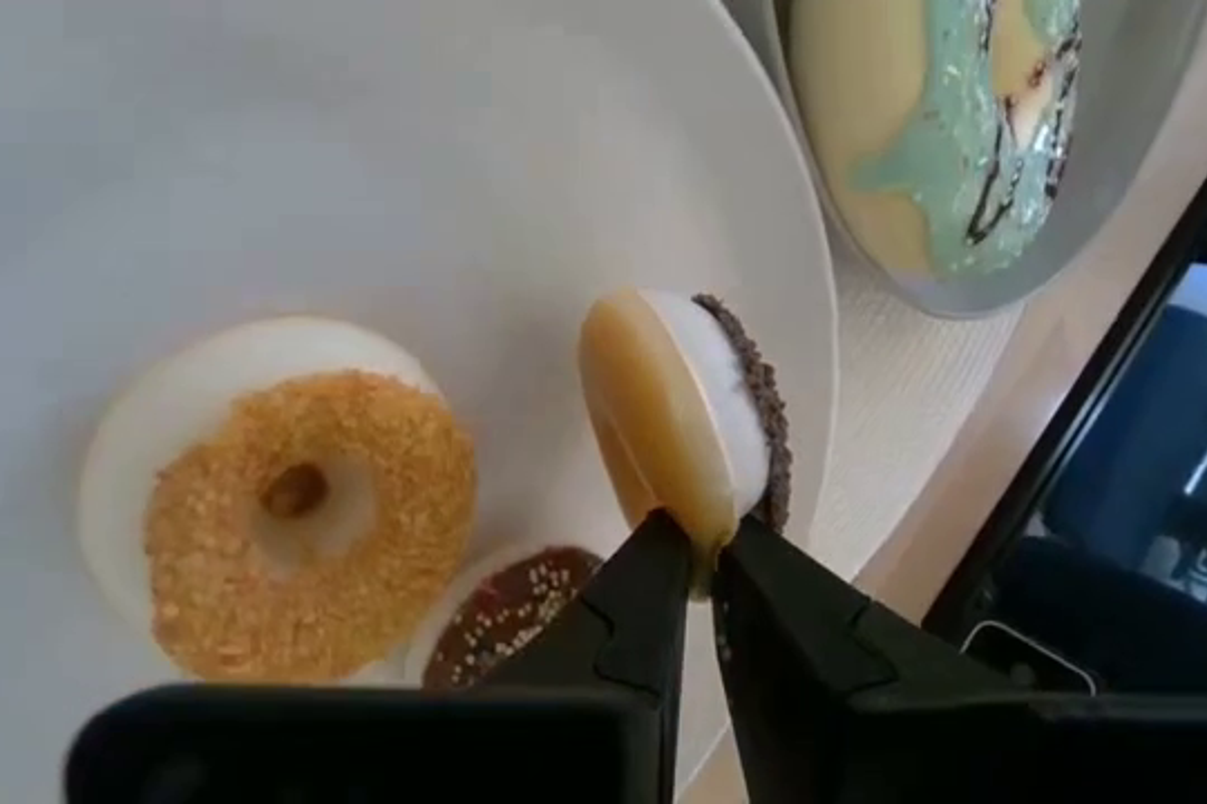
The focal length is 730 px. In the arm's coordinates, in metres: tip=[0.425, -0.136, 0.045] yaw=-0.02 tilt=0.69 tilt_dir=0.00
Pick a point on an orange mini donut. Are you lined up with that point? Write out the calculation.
Orange mini donut: pixel (309, 519)
Spot straight below the gripper: (543, 465)
Gap right in the image ≈ -0.045 m
Gap up in the image ≈ 0.007 m (measured parallel to the ground, though from here the point appears below the landing spot)
Image right, in the arm's axes = (cos(yaw), sin(yaw)) = (cos(-0.02), sin(-0.02)) = (1.000, -0.020)
Image up, in the arm's axes = (-sin(yaw), cos(yaw)) = (0.020, 1.000)
Move = gap right · image right + gap up · image up = -0.045 · (1.000, -0.020) + 0.007 · (0.020, 1.000) = (-0.045, 0.008) m
Goal = tip + move = (0.425, -0.136) + (-0.045, 0.008) = (0.380, -0.128) m
Length of the move = √((-0.045)² + 0.008²) = 0.046 m
Lined up (within 0.02 m)? 0.046 ≥ 0.02, so no
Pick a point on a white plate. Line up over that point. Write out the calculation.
White plate: pixel (18, 202)
Spot straight below the gripper: (543, 465)
Gap right in the image ≈ -0.068 m
Gap up in the image ≈ 0.050 m
Image right, in the arm's axes = (cos(yaw), sin(yaw)) = (cos(-0.02), sin(-0.02)) = (1.000, -0.020)
Image up, in the arm's axes = (-sin(yaw), cos(yaw)) = (0.020, 1.000)
Move = gap right · image right + gap up · image up = -0.068 · (1.000, -0.020) + 0.050 · (0.020, 1.000) = (-0.067, 0.051) m
Goal = tip + move = (0.425, -0.136) + (-0.067, 0.051) = (0.358, -0.085) m
Length of the move = √((-0.067)² + 0.051²) = 0.084 m
Already lined up (within 0.02 m)? 0.084 ≥ 0.02, so no
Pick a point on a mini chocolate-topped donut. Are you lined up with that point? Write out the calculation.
Mini chocolate-topped donut: pixel (689, 436)
Spot straight below the gripper: (543, 465)
Gap right in the image ≈ -0.004 m
Gap up in the image ≈ 0.019 m
Image right, in the arm's axes = (cos(yaw), sin(yaw)) = (cos(-0.02), sin(-0.02)) = (1.000, -0.020)
Image up, in the arm's axes = (-sin(yaw), cos(yaw)) = (0.020, 1.000)
Move = gap right · image right + gap up · image up = -0.004 · (1.000, -0.020) + 0.019 · (0.020, 1.000) = (-0.004, 0.019) m
Goal = tip + move = (0.425, -0.136) + (-0.004, 0.019) = (0.421, -0.117) m
Length of the move = √((-0.004)² + 0.019²) = 0.019 m
Lined up (within 0.02 m)? 0.019 < 0.02, so yes
